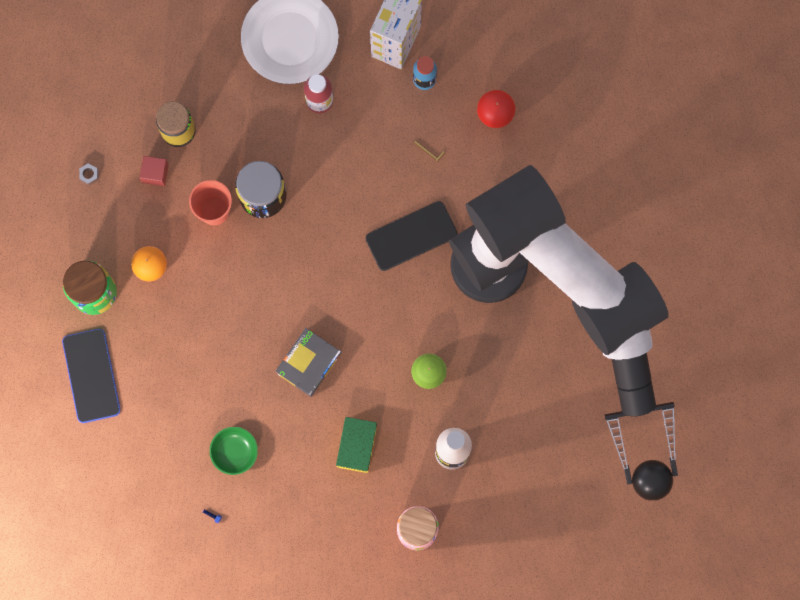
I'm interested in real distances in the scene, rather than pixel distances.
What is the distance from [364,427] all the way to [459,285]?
304 mm

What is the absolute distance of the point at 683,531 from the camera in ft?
11.603

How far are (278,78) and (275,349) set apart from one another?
49.5 cm

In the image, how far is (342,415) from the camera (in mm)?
3570

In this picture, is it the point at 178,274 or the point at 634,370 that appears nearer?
the point at 634,370

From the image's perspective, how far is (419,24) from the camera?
3.651 metres

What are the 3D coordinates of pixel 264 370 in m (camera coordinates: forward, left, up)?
(3.583, 0.241, -0.125)

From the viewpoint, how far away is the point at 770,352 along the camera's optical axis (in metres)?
3.589

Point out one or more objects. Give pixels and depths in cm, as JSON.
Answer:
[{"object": "sponge", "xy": [356, 444], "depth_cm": 352.5}]

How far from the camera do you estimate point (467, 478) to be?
11.653ft

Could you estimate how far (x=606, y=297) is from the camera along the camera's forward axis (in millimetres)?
3108

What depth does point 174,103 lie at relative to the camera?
140.03 inches

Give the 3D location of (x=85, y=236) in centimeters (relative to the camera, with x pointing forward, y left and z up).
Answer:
(362.3, 56.6, 11.4)

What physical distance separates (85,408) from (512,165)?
88.0cm

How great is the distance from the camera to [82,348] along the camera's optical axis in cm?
358.2

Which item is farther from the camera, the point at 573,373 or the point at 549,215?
the point at 573,373

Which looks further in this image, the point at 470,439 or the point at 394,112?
the point at 394,112

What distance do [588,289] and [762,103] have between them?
0.760 meters
